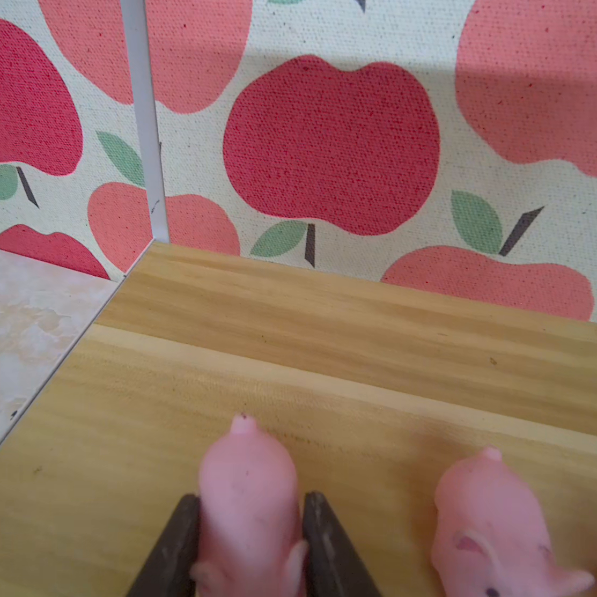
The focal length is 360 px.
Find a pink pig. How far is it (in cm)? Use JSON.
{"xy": [247, 489], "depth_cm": 8.3}
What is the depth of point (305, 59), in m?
0.287
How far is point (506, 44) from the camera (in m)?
0.249
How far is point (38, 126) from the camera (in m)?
0.384
